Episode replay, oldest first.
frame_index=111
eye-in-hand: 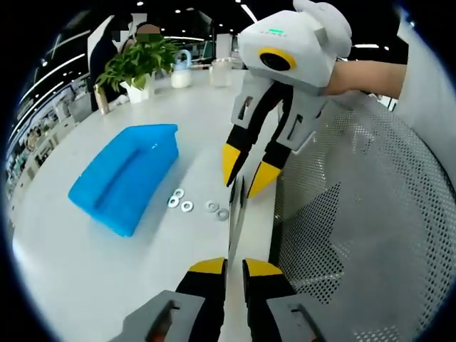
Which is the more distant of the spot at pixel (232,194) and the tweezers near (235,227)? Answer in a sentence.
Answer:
Measured from the camera, the farther of the spot at pixel (232,194) and the tweezers near (235,227) is the spot at pixel (232,194).
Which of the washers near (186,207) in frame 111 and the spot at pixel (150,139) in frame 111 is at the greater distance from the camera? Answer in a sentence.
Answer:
Given the washers near (186,207) in frame 111 and the spot at pixel (150,139) in frame 111, the farther one from the lens is the spot at pixel (150,139) in frame 111.
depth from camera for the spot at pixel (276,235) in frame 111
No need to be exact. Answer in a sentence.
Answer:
The estimated depth of the spot at pixel (276,235) in frame 111 from the camera is 0.17 m.
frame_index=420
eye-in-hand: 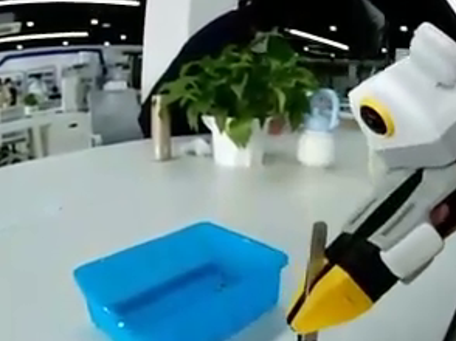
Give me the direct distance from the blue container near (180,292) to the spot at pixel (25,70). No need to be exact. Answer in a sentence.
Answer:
The distance separating the blue container near (180,292) and the spot at pixel (25,70) is roughly 5.48 m.
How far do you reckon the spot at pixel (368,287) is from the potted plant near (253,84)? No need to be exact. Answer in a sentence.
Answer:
The distance separating the spot at pixel (368,287) and the potted plant near (253,84) is roughly 0.63 m.
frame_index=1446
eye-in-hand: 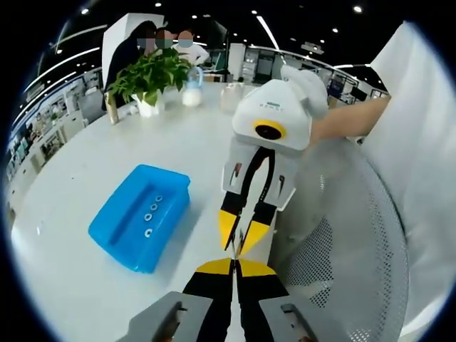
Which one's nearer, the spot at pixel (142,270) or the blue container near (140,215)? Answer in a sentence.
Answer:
Of the blue container near (140,215) and the spot at pixel (142,270), the one nearer the lens is the spot at pixel (142,270).
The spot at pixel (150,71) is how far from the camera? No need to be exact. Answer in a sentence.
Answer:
The distance between the lens and the spot at pixel (150,71) is 0.38 m.
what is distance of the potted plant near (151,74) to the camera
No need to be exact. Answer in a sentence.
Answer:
From the lens, the potted plant near (151,74) is about 0.39 m away.
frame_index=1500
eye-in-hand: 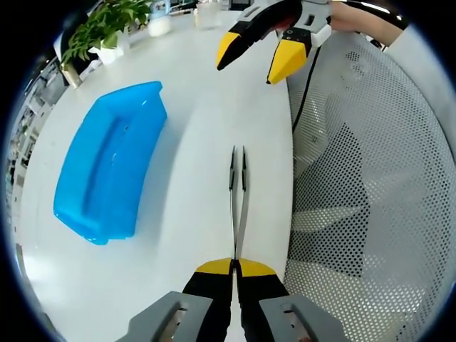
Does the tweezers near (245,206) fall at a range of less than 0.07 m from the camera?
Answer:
no
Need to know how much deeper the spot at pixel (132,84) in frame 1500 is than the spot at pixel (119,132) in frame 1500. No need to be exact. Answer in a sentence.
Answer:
The additional distance from the camera to the spot at pixel (132,84) in frame 1500, beyond the spot at pixel (119,132) in frame 1500, is 0.04 m.
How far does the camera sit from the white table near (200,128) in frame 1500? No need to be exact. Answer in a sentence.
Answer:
Measured from the camera, the white table near (200,128) in frame 1500 is 0.16 m away.
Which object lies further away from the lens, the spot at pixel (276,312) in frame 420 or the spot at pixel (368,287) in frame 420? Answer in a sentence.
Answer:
Between the spot at pixel (276,312) in frame 420 and the spot at pixel (368,287) in frame 420, the more distant from the lens is the spot at pixel (276,312) in frame 420.
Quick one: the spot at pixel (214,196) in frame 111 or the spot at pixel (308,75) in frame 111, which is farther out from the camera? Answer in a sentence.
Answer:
Comparing the spot at pixel (214,196) in frame 111 and the spot at pixel (308,75) in frame 111, the more distant object is the spot at pixel (214,196) in frame 111.
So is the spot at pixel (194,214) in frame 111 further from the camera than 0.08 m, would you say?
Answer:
yes
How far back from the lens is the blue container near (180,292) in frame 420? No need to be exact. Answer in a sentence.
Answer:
Looking through the camera, the blue container near (180,292) in frame 420 is about 0.32 m away.
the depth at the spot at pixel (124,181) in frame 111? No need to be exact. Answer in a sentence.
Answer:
The camera's distance to the spot at pixel (124,181) in frame 111 comes out to 0.19 m.
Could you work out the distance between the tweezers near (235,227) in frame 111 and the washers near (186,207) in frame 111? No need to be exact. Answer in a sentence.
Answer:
The direct distance between the tweezers near (235,227) in frame 111 and the washers near (186,207) in frame 111 works out to 0.06 m.
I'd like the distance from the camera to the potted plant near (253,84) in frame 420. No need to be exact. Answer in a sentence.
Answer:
The camera sees the potted plant near (253,84) in frame 420 at a depth of 0.73 m.
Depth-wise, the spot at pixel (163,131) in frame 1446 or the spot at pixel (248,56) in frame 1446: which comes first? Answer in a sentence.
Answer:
In the comparison between the spot at pixel (163,131) in frame 1446 and the spot at pixel (248,56) in frame 1446, the closer to the camera is the spot at pixel (163,131) in frame 1446.
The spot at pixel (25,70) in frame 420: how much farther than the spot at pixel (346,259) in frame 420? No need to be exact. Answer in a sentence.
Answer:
Measured from the camera, the spot at pixel (25,70) in frame 420 sits behind the spot at pixel (346,259) in frame 420 by 4.19 m.
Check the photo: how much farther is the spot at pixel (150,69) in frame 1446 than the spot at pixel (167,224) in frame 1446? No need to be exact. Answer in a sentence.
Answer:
Seen from the camera, the spot at pixel (150,69) in frame 1446 lies further off than the spot at pixel (167,224) in frame 1446 by about 0.17 m.
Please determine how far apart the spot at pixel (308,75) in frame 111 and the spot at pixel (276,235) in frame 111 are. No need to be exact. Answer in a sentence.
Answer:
The Euclidean distance from the spot at pixel (308,75) in frame 111 to the spot at pixel (276,235) in frame 111 measures 0.17 m.
